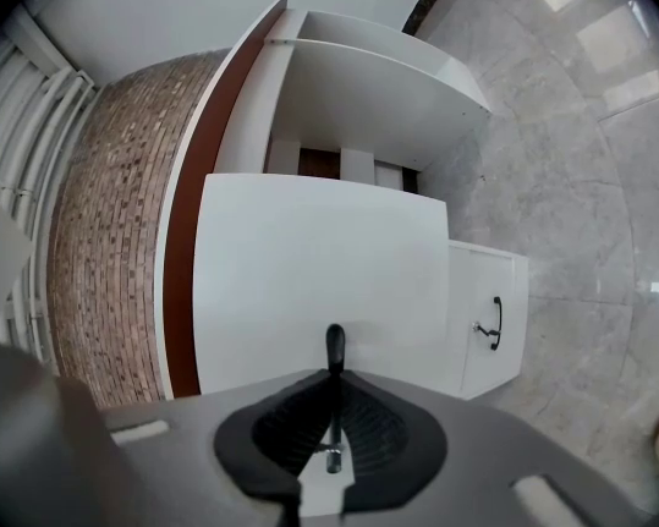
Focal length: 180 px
Pixel 297,338 — depth?
About 11cm
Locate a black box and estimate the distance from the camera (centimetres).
Not visible
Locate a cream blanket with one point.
No cream blanket in view
